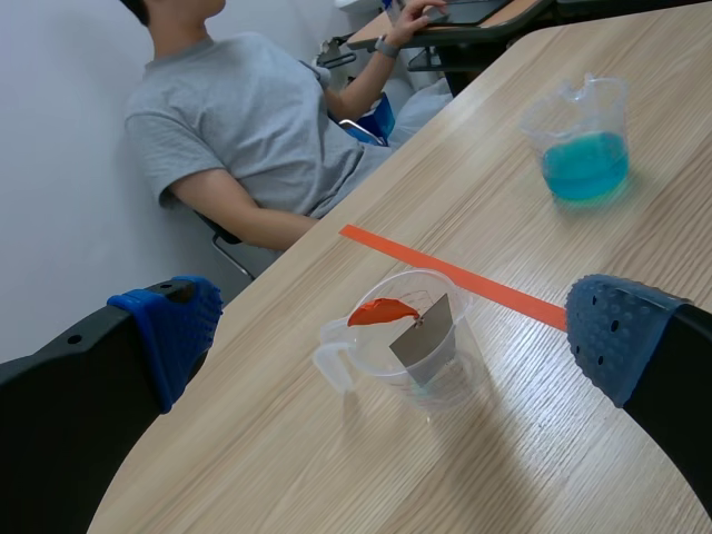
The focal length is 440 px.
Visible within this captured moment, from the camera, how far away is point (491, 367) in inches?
13.96

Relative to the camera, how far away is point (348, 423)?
15.02 inches

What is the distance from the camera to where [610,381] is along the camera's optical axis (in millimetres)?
94

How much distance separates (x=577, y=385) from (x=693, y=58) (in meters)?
0.457

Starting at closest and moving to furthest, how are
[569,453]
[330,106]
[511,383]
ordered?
[569,453], [511,383], [330,106]

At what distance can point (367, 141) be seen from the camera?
117.3cm

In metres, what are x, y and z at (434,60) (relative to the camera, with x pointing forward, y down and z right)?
(1.379, -0.683, 0.238)

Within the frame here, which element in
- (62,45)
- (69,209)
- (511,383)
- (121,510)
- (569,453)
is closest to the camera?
(569,453)

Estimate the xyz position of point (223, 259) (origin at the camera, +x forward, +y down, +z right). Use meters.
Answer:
(1.088, -0.040, -0.339)

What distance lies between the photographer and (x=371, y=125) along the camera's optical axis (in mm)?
2218

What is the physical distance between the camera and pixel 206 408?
48.3 cm

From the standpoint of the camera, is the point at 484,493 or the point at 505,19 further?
the point at 505,19

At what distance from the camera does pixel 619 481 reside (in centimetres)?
26.0

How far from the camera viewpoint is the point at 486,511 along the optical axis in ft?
0.926

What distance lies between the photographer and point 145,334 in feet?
0.285

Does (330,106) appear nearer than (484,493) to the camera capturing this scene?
No

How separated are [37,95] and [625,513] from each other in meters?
1.026

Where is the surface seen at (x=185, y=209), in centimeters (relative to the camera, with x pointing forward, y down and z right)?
(103.6, -15.7, -41.4)

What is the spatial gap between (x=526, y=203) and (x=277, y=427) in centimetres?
34.8

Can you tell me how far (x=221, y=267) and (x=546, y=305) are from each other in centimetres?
88.2

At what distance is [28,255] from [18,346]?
15.2 centimetres

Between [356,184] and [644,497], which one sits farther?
[356,184]

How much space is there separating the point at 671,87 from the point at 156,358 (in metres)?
0.613
